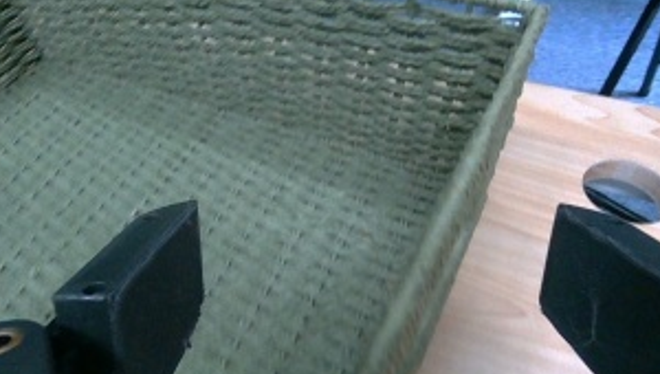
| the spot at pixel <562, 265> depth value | 0.094 metres |
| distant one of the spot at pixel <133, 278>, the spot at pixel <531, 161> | the spot at pixel <531, 161> |
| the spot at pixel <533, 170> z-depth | 0.292 metres |
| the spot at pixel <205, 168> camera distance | 0.315 metres |
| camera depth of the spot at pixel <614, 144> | 0.303 metres |
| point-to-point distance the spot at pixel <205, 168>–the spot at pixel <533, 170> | 0.207 metres |
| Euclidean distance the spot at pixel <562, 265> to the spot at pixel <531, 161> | 0.220 metres |
